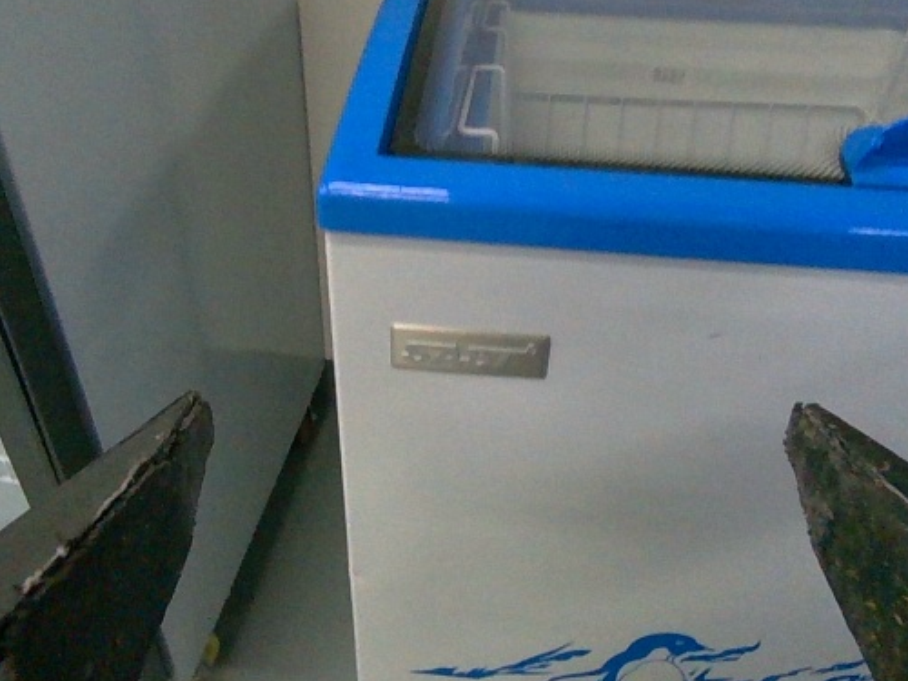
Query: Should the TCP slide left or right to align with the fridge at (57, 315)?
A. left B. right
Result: A
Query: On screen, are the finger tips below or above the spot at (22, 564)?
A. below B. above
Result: B
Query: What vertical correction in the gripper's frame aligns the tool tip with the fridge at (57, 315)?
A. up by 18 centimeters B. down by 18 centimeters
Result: B
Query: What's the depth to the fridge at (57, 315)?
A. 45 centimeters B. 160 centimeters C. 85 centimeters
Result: A
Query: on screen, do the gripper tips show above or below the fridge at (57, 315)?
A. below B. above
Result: A
